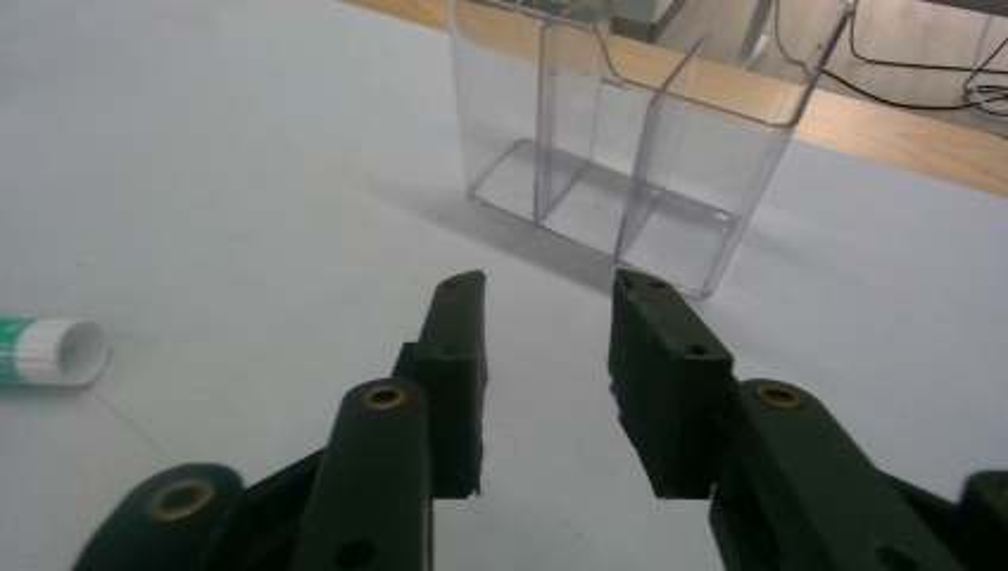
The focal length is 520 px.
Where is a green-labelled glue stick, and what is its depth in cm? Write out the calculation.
Location: (53, 350)
Edge pixels: (55, 319), (55, 384)
Apparent size = 384 - 319 = 65 px
Actual size ~ 2.3 cm
Depth = focal length * actual size / apparent size = 520 * 2.3 / 65 = 18.4 cm
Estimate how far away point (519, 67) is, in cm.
18.8
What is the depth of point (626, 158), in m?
0.191
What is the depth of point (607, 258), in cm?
23.6
